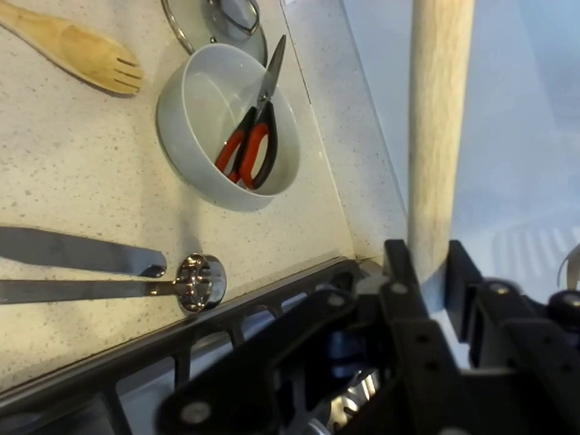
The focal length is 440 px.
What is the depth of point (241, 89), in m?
0.550
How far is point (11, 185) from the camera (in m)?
0.341
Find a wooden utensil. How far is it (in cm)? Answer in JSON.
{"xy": [441, 26], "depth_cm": 12.0}
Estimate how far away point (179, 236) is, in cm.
45.5
